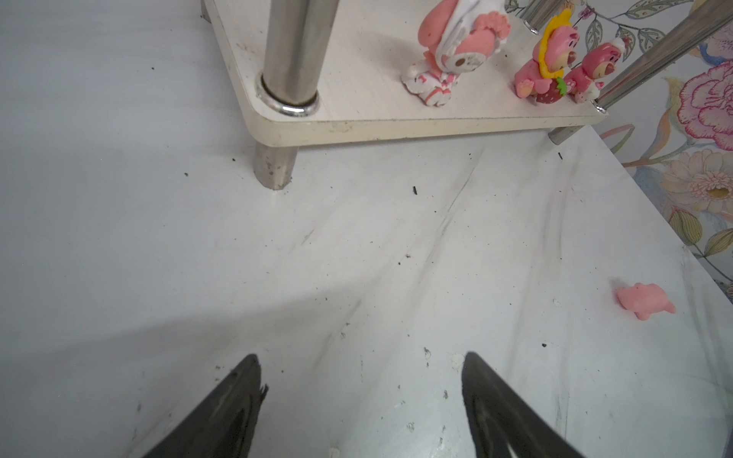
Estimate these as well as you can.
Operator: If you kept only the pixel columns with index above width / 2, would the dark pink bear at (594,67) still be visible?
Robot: yes
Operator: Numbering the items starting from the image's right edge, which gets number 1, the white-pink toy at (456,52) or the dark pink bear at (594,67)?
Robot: the dark pink bear
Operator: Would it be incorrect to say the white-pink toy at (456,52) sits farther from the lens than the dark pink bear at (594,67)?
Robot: yes
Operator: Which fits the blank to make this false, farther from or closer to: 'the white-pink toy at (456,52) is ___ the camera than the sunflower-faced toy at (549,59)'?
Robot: farther from
